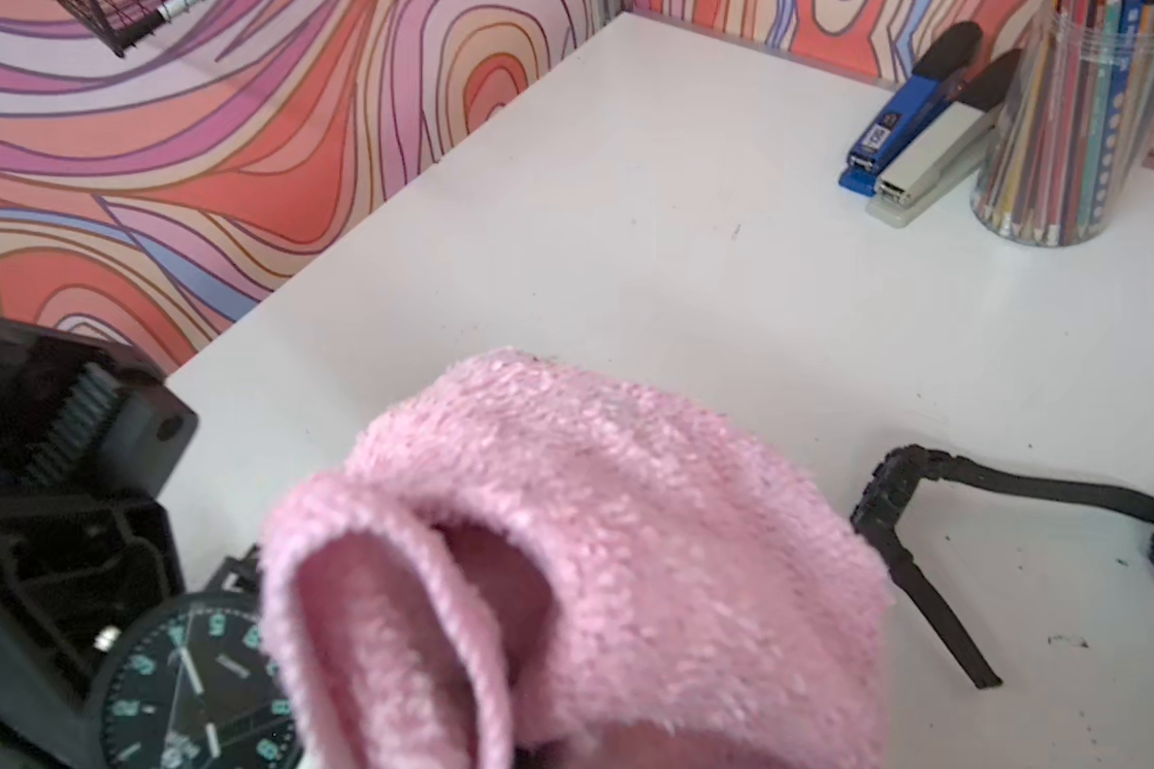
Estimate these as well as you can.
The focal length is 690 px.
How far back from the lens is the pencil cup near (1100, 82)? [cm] around 41.0 cm
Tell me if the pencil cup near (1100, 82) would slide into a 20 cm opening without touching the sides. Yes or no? yes
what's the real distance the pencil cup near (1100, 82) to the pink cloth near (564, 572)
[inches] around 20.3 in
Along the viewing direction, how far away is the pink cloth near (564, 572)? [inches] around 3.2 in
